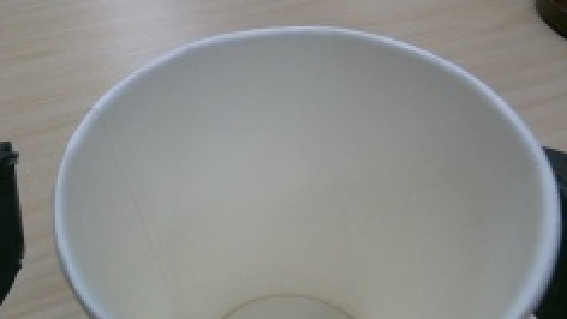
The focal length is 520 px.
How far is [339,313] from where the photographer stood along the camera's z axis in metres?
0.158

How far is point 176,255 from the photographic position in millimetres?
111

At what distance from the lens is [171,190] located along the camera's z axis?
0.107 metres

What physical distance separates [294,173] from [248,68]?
0.031m

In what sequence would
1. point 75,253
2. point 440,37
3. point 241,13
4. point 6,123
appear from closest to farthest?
1. point 75,253
2. point 6,123
3. point 440,37
4. point 241,13

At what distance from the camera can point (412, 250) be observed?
0.105 m

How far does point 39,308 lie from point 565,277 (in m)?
0.144

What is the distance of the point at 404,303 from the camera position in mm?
112

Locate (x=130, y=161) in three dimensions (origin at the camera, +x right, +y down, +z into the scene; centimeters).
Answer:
(-3.1, 0.1, 10.2)

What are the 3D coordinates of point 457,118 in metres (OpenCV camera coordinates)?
(0.027, -0.007, 0.086)

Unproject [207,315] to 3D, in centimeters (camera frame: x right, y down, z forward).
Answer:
(-2.1, 4.2, 14.2)

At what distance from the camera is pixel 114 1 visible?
309mm

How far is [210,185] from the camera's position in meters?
0.112

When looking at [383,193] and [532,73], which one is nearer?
[383,193]

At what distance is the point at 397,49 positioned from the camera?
0.337 ft

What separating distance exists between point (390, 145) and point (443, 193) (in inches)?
0.50

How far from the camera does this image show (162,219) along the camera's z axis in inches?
4.03

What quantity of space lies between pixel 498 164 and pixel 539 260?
1.9cm

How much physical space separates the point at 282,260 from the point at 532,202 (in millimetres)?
81

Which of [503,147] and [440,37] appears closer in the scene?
[503,147]

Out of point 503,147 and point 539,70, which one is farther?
point 539,70

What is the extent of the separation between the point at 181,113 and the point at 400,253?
2.07 inches

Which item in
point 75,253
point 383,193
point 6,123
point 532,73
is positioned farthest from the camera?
point 532,73
